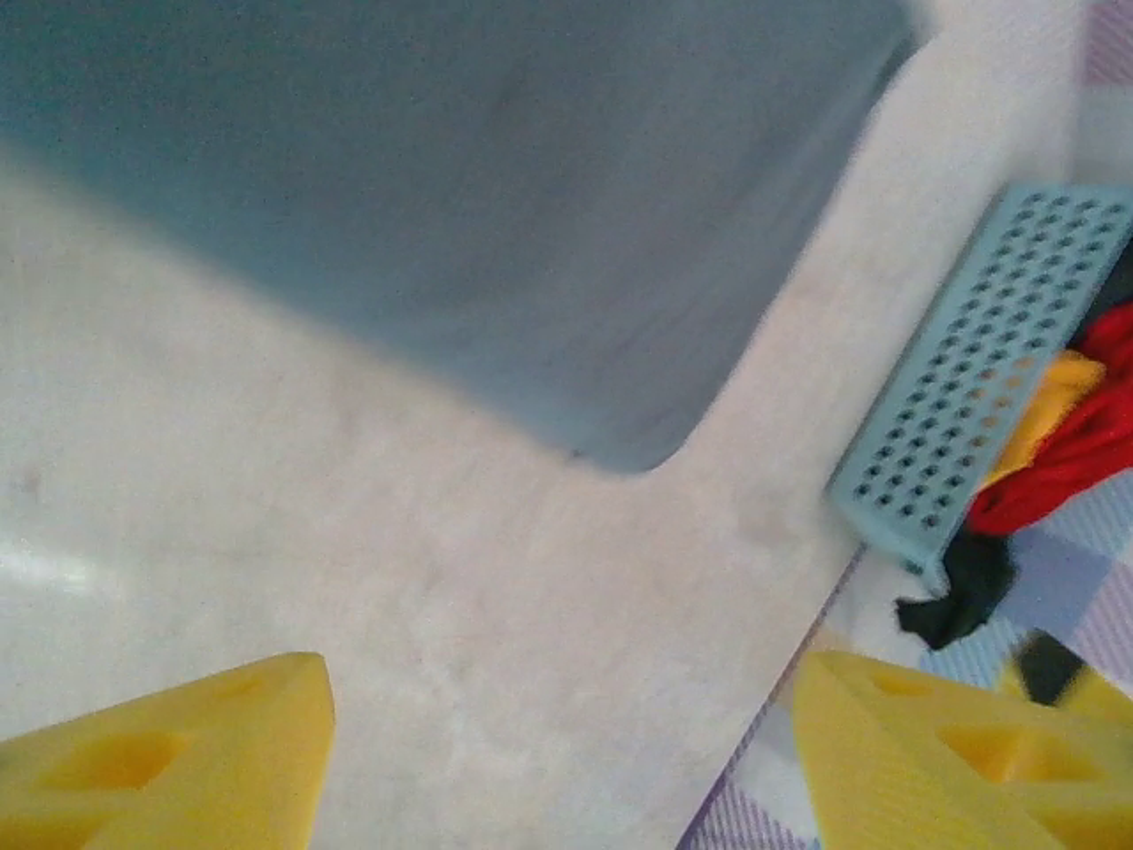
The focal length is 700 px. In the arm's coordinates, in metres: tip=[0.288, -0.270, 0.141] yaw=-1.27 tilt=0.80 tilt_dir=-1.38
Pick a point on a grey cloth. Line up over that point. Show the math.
Grey cloth: at (556, 199)
Going straight down, the gripper lands at: (202, 400)
Gap right in the picture ≈ 0.114 m
Gap up in the picture ≈ 0.029 m
Picture right, in the arm's axes = (cos(yaw), sin(yaw)) = (cos(-1.27), sin(-1.27)) = (0.296, -0.955)
Picture up, in the arm's axes = (-sin(yaw), cos(yaw)) = (0.955, 0.296)
Move = gap right × picture right + gap up × picture up = 0.114 × (0.296, -0.955) + 0.029 × (0.955, 0.296) = (0.061, -0.100) m
New position = tip + move = (0.288, -0.270) + (0.061, -0.100) = (0.349, -0.370) m
Length of the move = √(0.061² + (-0.100)²) = 0.117 m
Lined up before moving (within 0.02 m)? 0.117 ≥ 0.02, so no
